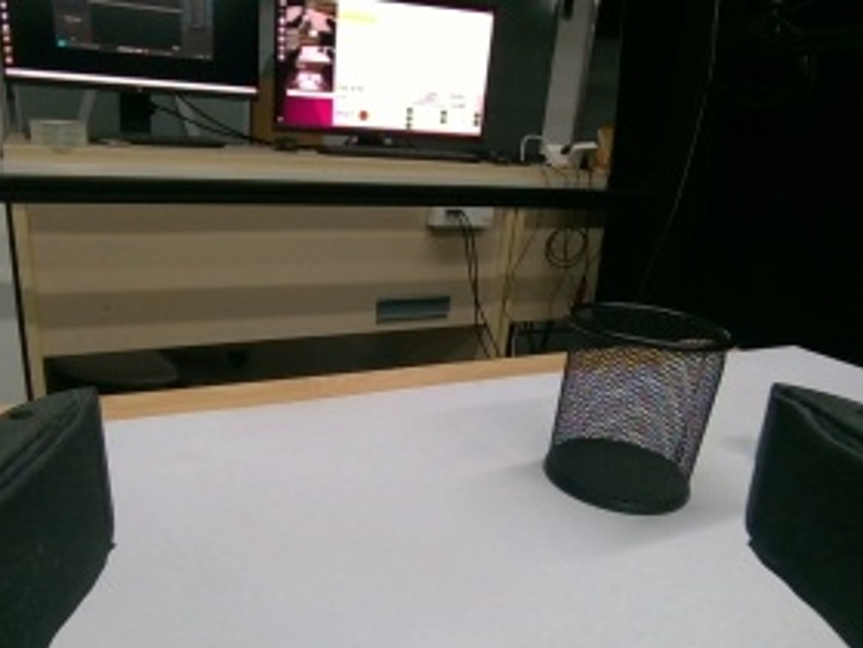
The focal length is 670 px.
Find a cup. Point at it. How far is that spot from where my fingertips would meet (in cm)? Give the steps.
Where the fingertips would meet: at (416, 408), depth: about 11.2 cm
Cup: at (645, 350), depth: about 33.1 cm
Forward = object depth - fingertip depth = 33.1 - 11.2 = 21.9 cm
Right of the fingertips: about 13.5 cm
Down from the fingertips: about -1.6 cm
Distance = sqrt(forward^2 + right^2 + down^2) = sqrt(21.9^2 + 13.5^2 + (-1.6)^2) = 25.8 cm
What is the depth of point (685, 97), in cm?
142.0
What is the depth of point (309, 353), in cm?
222.2
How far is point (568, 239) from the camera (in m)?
1.834
